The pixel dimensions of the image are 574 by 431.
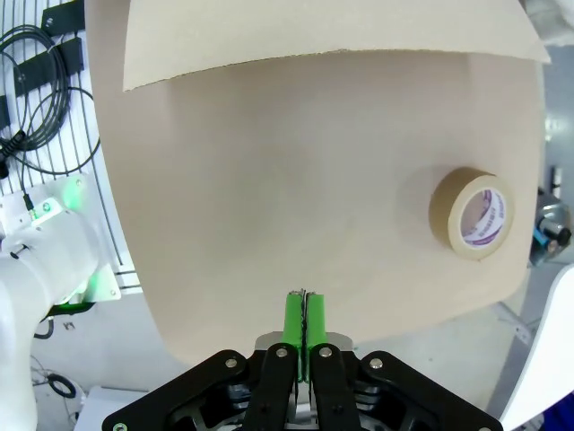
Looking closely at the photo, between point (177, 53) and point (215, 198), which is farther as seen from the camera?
point (215, 198)

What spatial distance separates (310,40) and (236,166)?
0.192 m

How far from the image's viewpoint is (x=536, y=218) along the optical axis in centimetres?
100.1

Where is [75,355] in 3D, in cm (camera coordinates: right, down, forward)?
(-110.3, 68.8, 133.5)

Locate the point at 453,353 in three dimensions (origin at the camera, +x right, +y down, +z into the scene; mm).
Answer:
(997, 790, 1681)

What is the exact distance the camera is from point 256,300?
1.364 feet

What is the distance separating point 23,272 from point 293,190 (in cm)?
37.2

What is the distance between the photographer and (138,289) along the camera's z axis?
0.556 metres

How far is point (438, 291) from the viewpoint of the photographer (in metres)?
0.445

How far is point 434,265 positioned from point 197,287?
326 millimetres

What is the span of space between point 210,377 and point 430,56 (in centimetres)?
39.7

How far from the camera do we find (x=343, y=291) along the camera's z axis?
42.4 centimetres

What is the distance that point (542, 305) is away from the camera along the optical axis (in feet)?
5.451

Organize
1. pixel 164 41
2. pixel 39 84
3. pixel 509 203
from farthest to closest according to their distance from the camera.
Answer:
pixel 39 84 > pixel 509 203 > pixel 164 41

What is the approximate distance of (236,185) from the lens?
14.32 inches

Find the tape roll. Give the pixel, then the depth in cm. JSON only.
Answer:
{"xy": [473, 215], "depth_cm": 40.7}

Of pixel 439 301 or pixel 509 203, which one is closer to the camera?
pixel 509 203

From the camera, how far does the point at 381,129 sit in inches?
14.09
